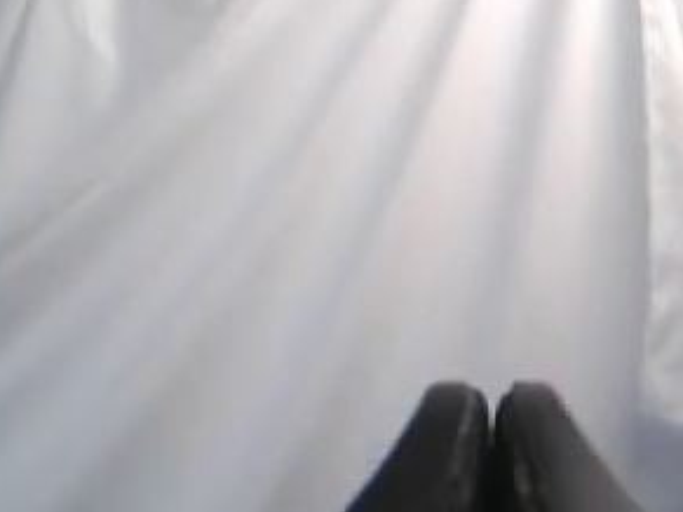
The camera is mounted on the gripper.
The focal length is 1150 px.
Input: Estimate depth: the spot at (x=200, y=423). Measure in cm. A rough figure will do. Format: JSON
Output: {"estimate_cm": 129}
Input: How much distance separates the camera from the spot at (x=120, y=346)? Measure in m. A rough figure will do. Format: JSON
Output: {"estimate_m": 1.32}
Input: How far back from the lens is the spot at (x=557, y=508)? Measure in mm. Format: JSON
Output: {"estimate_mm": 89}
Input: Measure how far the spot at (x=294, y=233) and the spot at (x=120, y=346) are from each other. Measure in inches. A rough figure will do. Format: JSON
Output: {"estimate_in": 9}
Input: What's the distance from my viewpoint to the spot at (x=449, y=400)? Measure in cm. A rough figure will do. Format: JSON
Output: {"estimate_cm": 12}
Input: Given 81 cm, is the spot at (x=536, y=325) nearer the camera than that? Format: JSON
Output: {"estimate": false}
